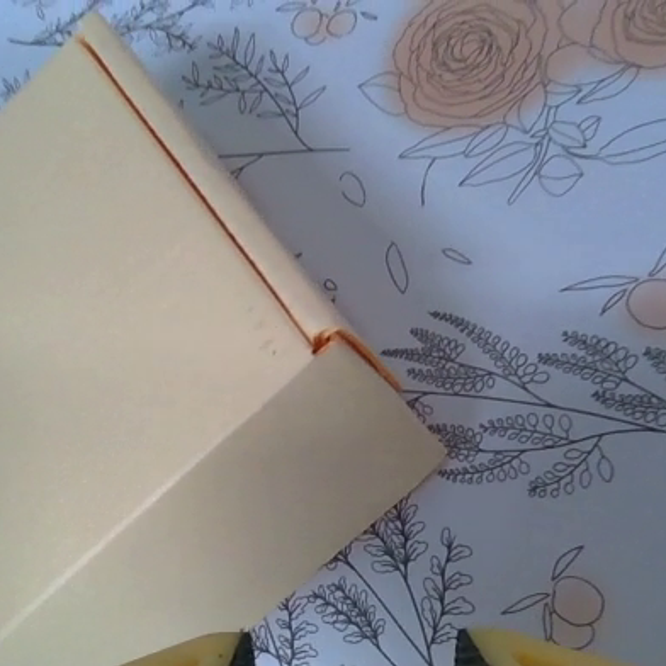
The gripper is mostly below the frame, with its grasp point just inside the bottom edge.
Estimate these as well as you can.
(1) Please state the horizontal and vertical adjustment that aligns the gripper's axis with the box at pixel (56, 427). (Unit: cm) Leave out the unit. Count right and up as positive.
Solution: -5.4, 1.7
(2) Robot, how far forward along the tool axis is the box at pixel (56, 427) from your fingertips, in cm? Leave out the unit.
Solution: 3.9
